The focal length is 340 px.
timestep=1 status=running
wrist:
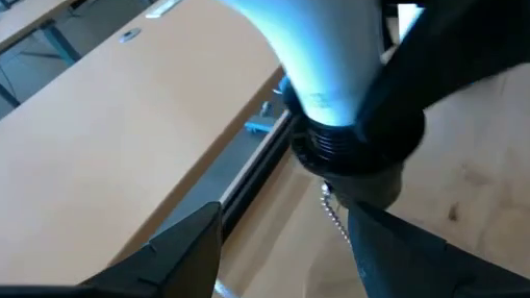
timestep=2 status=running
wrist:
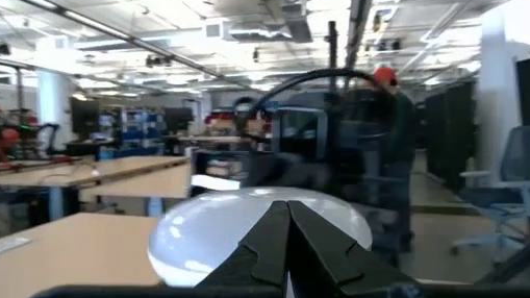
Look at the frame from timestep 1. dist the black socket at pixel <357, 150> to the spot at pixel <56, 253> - 19.5 inches.
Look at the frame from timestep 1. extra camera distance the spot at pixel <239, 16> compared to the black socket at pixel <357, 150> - 28.5 inches.
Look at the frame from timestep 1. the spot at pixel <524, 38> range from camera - 4.7 inches.
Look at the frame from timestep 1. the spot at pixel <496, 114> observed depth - 14.9 inches.
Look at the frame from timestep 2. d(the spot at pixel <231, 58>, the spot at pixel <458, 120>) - 144.9 inches.
